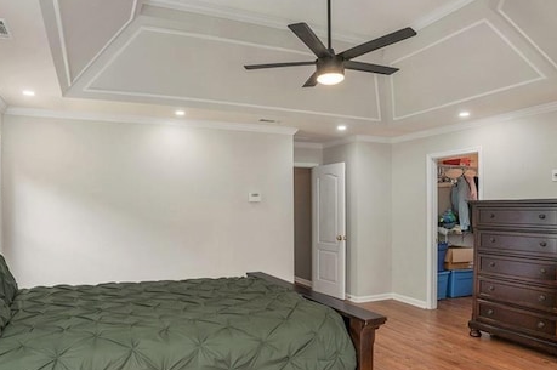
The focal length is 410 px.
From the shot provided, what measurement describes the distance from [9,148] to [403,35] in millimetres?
3837

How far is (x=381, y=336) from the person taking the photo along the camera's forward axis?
4161mm

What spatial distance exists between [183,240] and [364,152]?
2.85 m

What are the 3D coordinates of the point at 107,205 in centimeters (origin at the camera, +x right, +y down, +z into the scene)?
(-187, 23, 436)

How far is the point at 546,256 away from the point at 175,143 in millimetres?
3911

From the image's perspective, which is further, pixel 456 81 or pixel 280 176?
pixel 280 176

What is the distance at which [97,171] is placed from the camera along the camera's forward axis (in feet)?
14.3

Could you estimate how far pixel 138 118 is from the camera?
14.9 ft

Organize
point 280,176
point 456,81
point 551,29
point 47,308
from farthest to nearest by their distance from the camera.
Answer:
1. point 280,176
2. point 456,81
3. point 551,29
4. point 47,308

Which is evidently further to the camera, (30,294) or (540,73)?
(540,73)

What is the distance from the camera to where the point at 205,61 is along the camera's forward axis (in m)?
3.79

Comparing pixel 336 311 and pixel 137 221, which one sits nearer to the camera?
pixel 336 311

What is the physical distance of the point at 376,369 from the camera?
3329mm

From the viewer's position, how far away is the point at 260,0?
3.16m

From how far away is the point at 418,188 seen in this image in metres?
5.57

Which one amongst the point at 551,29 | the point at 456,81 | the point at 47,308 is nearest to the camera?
the point at 47,308

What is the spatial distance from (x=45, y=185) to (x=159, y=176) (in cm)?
116

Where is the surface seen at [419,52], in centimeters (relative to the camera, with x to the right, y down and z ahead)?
(135, -126, 401)

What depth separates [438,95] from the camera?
4.37m

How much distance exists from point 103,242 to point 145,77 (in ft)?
6.03

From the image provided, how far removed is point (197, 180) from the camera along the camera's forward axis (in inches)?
189

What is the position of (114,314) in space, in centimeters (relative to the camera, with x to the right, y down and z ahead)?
(-93, 74, 224)

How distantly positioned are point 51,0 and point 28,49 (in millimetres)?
698
